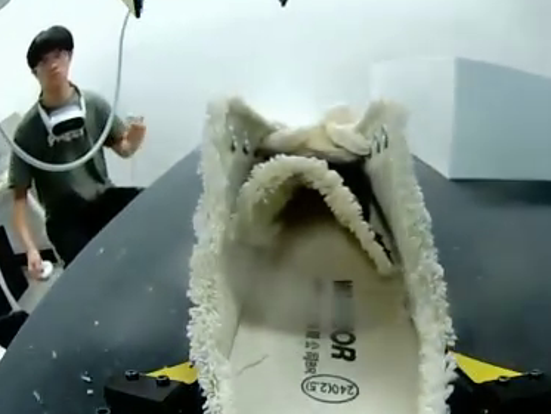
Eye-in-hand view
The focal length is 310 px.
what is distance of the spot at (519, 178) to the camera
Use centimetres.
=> Close to 30.0 centimetres.
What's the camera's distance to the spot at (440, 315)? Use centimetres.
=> It's roughly 7.0 centimetres from the lens.
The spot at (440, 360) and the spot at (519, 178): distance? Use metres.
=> About 0.358 metres apart.
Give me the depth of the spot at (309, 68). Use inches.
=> That's 53.0 inches.
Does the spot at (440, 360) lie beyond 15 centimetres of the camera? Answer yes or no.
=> No.
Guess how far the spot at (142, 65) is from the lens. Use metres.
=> It's 1.385 metres away.
